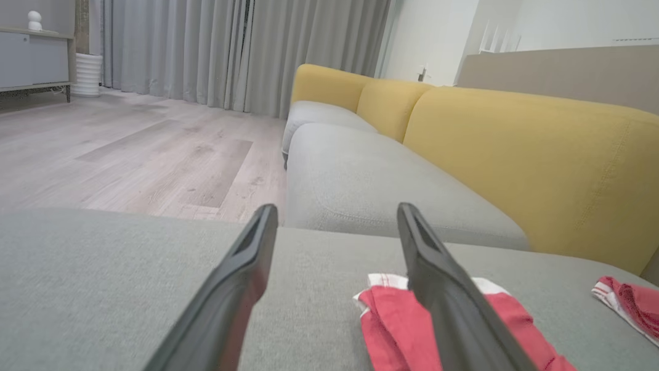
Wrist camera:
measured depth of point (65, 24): 2.45 meters
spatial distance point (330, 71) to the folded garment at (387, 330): 2.79 meters
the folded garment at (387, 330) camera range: 0.22 meters
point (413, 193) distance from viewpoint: 0.74 meters
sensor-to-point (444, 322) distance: 0.08 meters
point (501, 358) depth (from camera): 0.06 meters
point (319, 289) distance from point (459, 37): 2.01 meters
